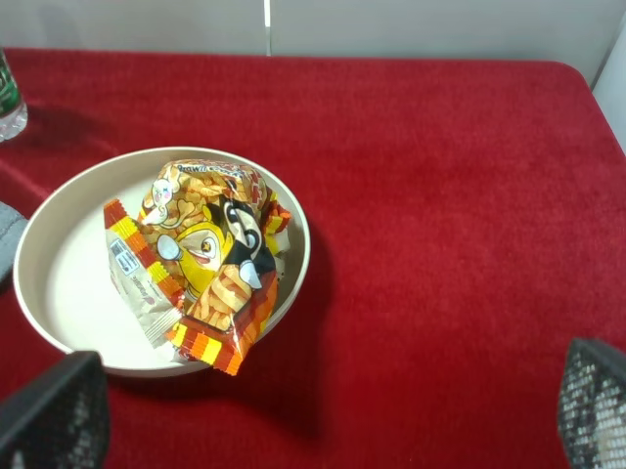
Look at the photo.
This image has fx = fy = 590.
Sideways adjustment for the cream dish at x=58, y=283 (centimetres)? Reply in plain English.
Taken left-right from the claw, the cream dish at x=58, y=283 is located 19.1 cm left.
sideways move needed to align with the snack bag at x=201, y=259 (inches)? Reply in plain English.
The arm's lateral step to align the jaws with the snack bag at x=201, y=259 is 3.2 in left.
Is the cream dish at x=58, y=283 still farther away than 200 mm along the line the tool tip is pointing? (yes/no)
yes
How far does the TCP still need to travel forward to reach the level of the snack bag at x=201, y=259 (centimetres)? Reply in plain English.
The gripper's remaining advance to be level with the snack bag at x=201, y=259 is 28.1 cm.
